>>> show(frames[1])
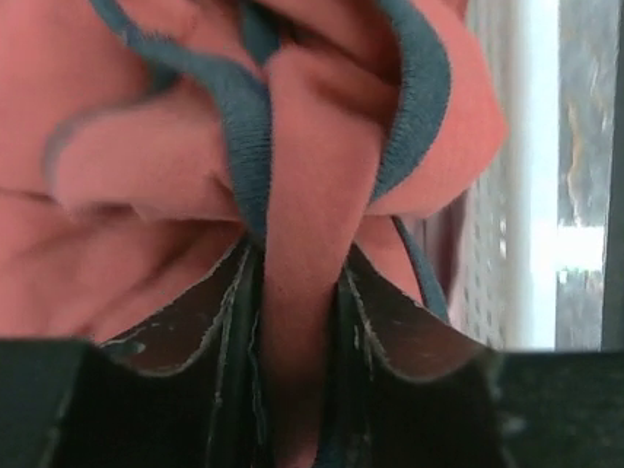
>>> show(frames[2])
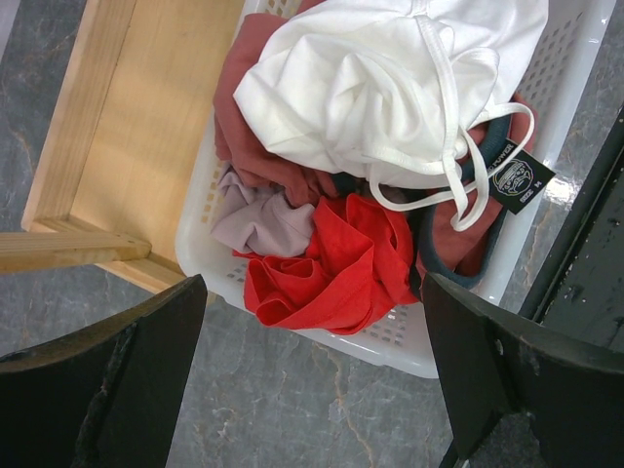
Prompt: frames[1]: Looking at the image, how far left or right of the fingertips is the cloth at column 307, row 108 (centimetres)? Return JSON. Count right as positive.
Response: {"right_cm": 0.3}

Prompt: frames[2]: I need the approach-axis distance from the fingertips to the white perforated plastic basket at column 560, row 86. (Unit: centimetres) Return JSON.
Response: {"value_cm": 17.4}

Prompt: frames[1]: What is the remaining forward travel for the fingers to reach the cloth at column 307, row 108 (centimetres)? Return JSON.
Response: {"value_cm": 1.0}

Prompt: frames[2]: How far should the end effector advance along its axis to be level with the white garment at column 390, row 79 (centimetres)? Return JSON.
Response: {"value_cm": 12.2}

